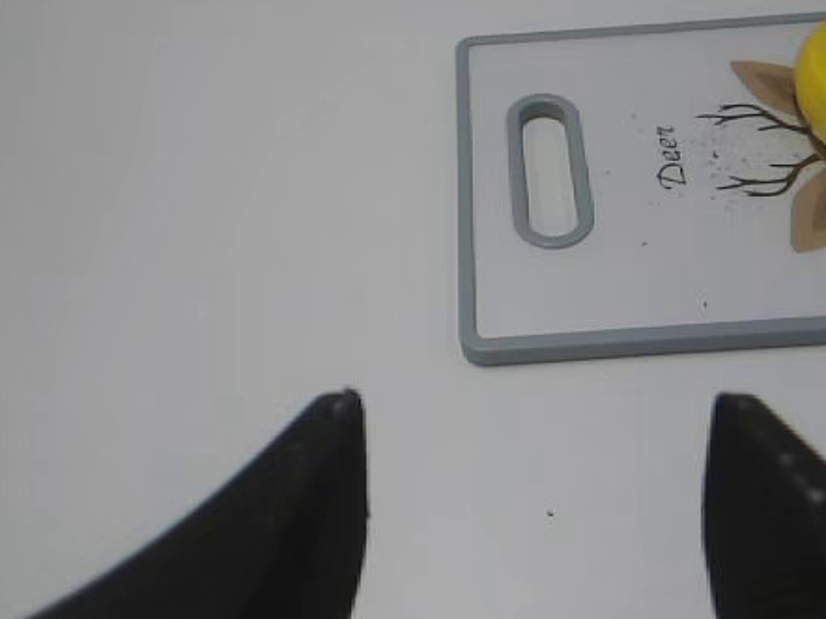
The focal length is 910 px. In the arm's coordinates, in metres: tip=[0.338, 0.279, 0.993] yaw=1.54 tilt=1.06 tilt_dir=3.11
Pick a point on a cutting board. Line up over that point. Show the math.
Cutting board: pixel (496, 341)
Spot straight below the gripper: below the image
Gap right in the image: about -0.013 m
Gap up in the image: about 0.171 m
Image right, in the arm's axes = (cos(yaw), sin(yaw)) = (cos(1.54), sin(1.54)) = (0.031, 1.000)
Image up, in the arm's axes = (-sin(yaw), cos(yaw)) = (-1.000, 0.031)
Move = gap right * image right + gap up * image up = -0.013 * (0.031, 1.000) + 0.171 * (-1.000, 0.031) = (-0.171, -0.008) m
New position = tip + move = (0.338, 0.279) + (-0.171, -0.008) = (0.167, 0.271) m
Distance to move = sqrt((-0.171)^2 + (-0.008)^2) = 0.171 m
Lined up before the move (within 0.02 m)? 0.171 >= 0.02, so no
